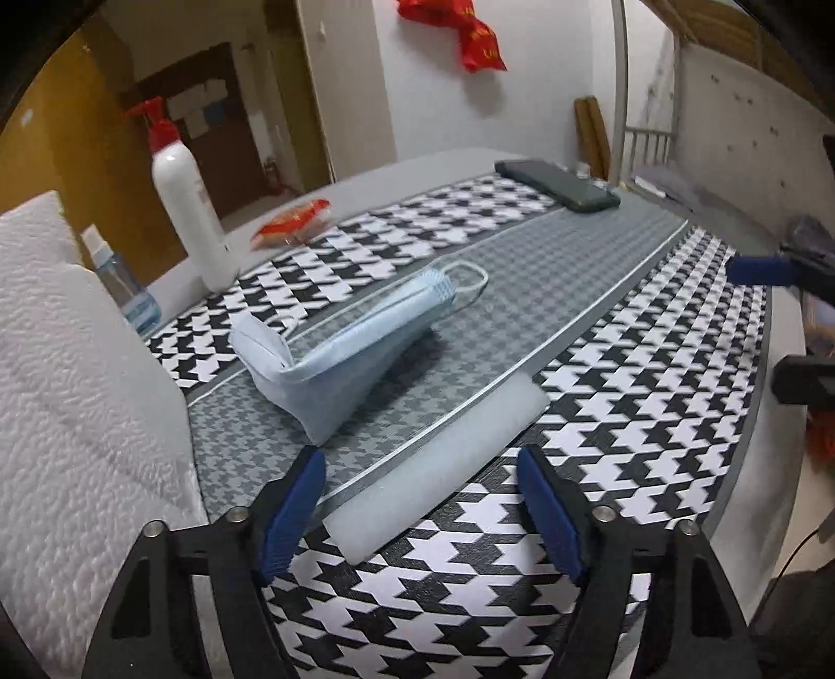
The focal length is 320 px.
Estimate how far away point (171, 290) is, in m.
0.28
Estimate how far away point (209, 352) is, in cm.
19.9
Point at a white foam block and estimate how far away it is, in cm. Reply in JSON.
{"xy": [416, 487], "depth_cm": 11.8}
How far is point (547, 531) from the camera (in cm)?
8.0
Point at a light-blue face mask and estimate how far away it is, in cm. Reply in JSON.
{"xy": [320, 390], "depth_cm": 11.8}
